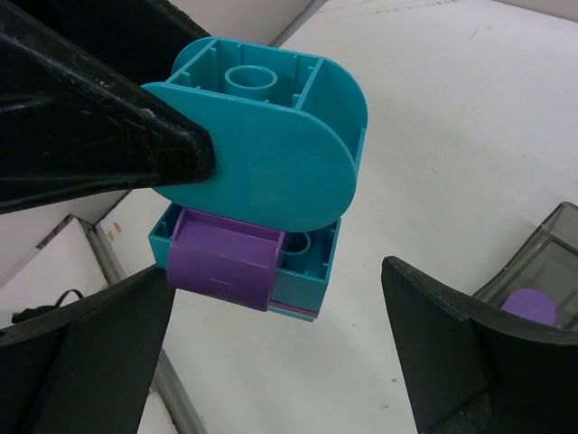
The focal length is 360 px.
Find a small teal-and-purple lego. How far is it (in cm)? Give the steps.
Location: (246, 237)
Edges: (218, 297), (267, 47)
Apparent span = √((267 - 218)² + (297 - 47)²) = 255 px
Physical span ≈ 7.4 cm
Depth = focal length × physical span / apparent span = 360 × 7.4 / 255 = 10.4 cm
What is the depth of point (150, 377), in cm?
12.2
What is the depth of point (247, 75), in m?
0.10
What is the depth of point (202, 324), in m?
0.48
